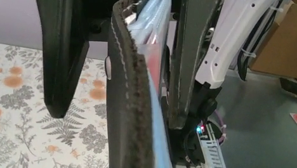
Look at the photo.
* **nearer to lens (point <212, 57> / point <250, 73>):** point <212, 57>
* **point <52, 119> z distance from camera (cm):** 55.0
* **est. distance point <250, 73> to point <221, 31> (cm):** 47.6
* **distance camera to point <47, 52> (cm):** 11.1
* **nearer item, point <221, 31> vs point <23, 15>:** point <221, 31>
